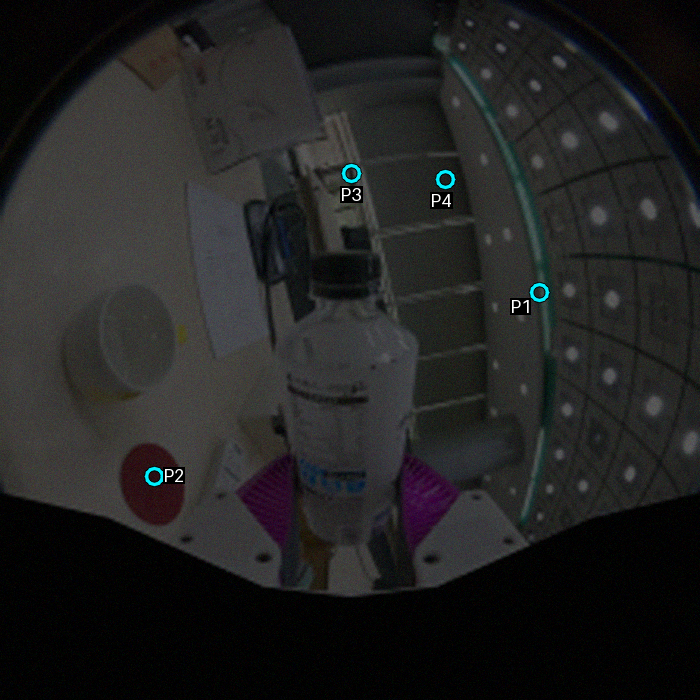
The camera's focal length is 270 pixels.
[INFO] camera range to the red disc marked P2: 0.20m
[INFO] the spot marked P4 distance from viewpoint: 4.14m
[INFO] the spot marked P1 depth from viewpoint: 2.86m
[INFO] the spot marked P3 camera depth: 4.07m
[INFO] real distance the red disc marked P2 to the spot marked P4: 5.47m
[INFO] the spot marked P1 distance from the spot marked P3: 3.57m
